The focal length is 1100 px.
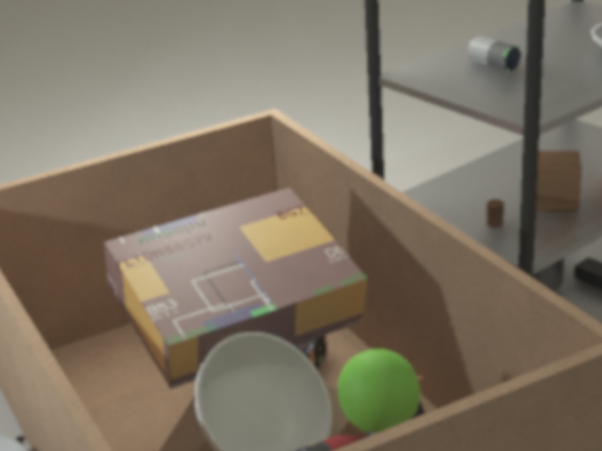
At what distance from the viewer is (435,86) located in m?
1.120

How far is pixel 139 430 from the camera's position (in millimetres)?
1142

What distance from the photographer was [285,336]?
1025 mm

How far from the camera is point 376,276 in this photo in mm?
1180

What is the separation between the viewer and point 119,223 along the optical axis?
1.269m

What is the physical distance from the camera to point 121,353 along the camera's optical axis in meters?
1.273

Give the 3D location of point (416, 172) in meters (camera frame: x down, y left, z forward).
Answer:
(-0.078, -0.172, 1.650)

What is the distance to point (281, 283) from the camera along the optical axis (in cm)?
102.2

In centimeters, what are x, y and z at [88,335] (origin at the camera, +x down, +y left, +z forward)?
(13.1, 25.5, 130.6)

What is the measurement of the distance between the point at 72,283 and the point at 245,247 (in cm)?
30.2

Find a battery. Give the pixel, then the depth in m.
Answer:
[495, 53], 1.136 m

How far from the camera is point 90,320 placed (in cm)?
129.9
